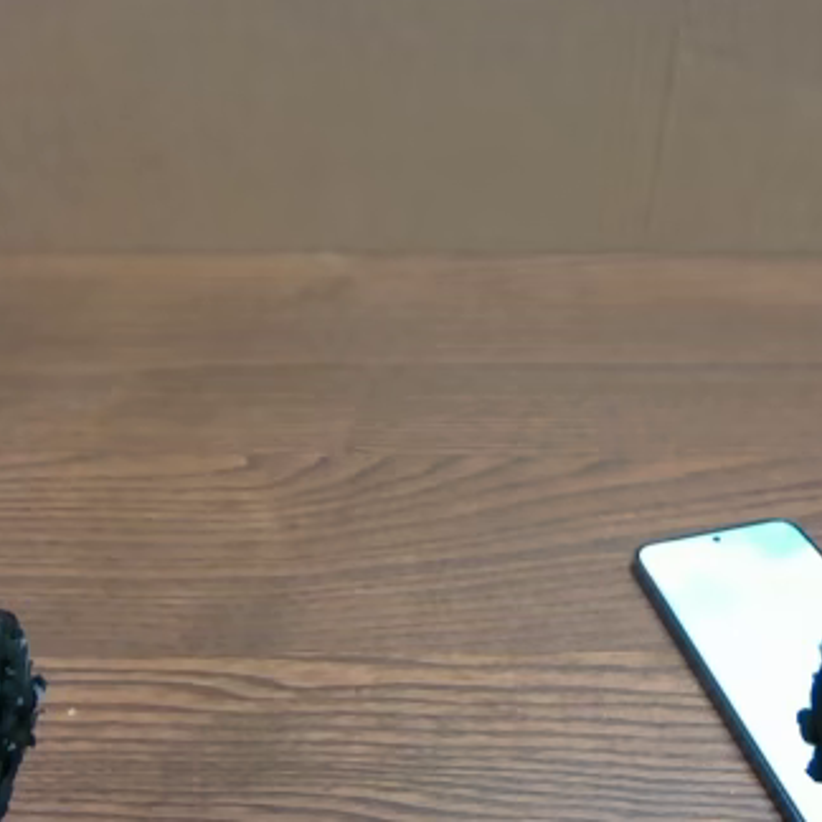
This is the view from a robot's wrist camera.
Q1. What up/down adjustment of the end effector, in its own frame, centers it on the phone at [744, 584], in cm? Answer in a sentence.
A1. You'd move 14.4 cm down.

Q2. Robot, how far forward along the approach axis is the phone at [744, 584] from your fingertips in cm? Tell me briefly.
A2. Around 17.9 cm forward.

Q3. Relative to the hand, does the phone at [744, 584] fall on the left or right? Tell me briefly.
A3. Easy: right.

